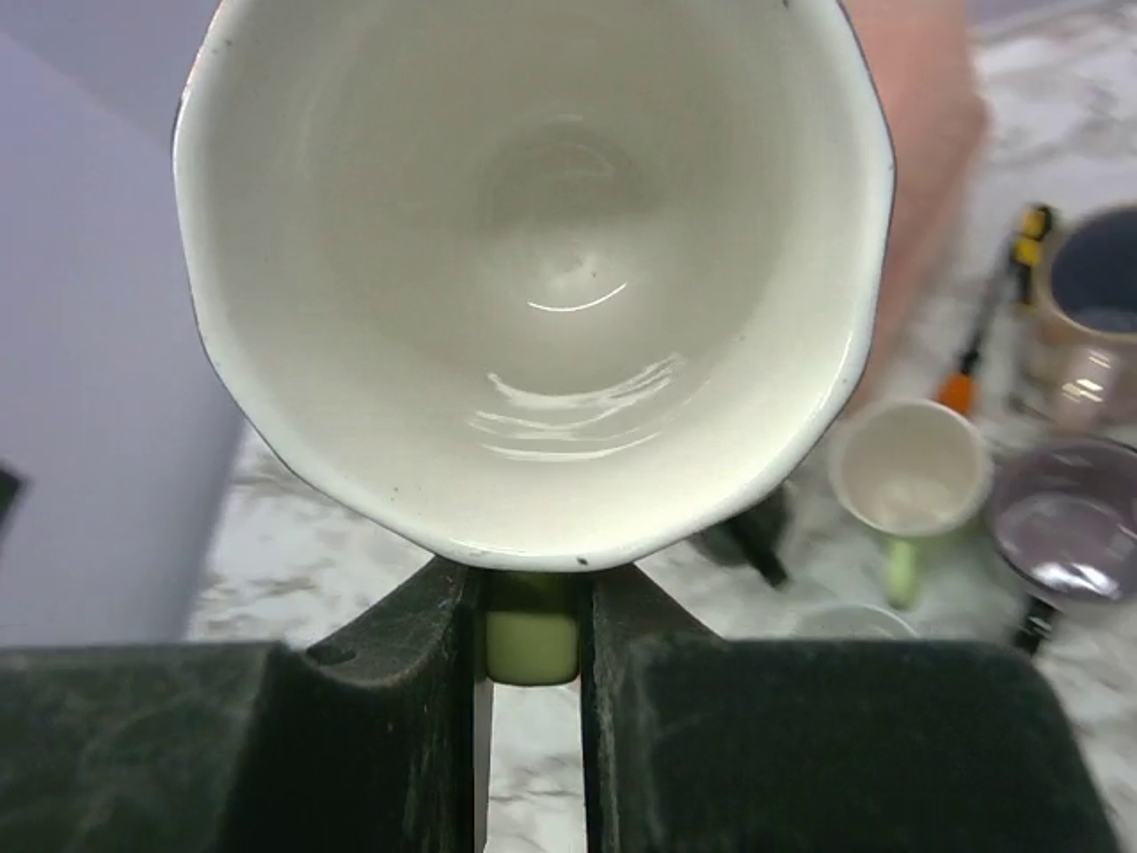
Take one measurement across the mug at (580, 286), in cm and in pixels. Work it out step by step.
Real size ~ 8.6 cm
Edges: (190, 286), (876, 286)
Size in pixels = 876 - 190 = 686 px
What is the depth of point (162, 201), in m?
0.842
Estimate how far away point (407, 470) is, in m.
0.100
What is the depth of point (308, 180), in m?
0.097
